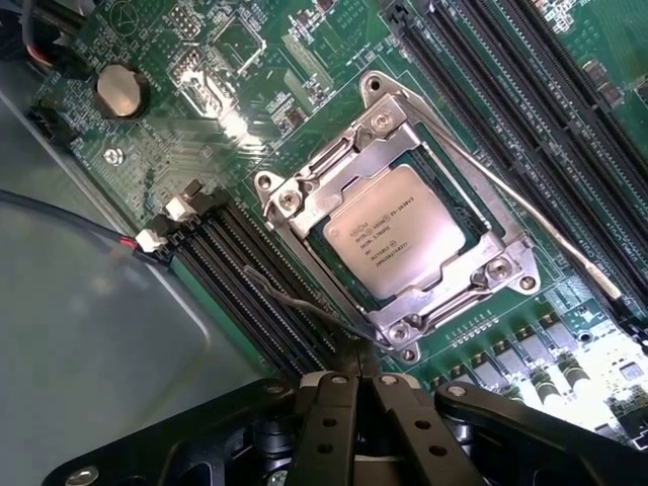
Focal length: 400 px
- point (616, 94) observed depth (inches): 5.1
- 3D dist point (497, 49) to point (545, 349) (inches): 4.4
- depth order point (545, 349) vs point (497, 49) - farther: point (545, 349)
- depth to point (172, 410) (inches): 5.7
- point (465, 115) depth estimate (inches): 5.5
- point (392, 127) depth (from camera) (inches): 5.6
